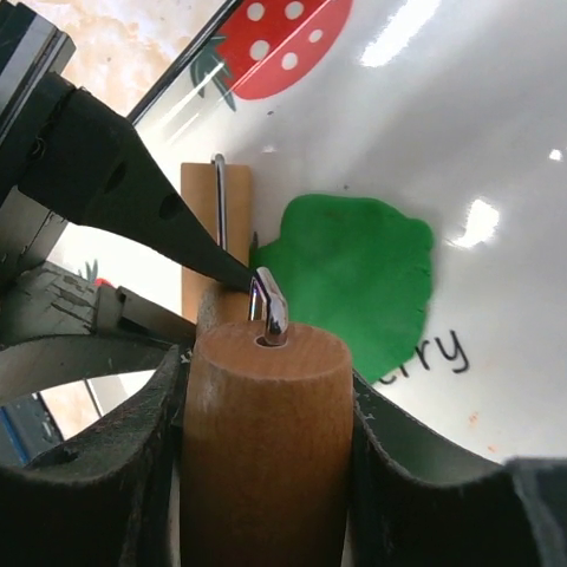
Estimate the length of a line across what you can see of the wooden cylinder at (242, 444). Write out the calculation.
Actual size ≈ 2.6 cm
Endpoints: (183, 442), (349, 449)
Apparent size = sqrt((349 - 183)^2 + (449 - 442)^2) = 166 px
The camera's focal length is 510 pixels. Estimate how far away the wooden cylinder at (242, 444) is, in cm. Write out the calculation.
Depth = focal length * actual size / apparent size = 510 * 2.6 / 166 = 8.0 cm
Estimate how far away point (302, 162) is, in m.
0.214
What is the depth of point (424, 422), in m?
0.204
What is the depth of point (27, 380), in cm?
12.5
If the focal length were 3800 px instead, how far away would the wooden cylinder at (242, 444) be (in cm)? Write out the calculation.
Depth = focal length * actual size / apparent size = 3800 * 2.6 / 166 = 59.5 cm
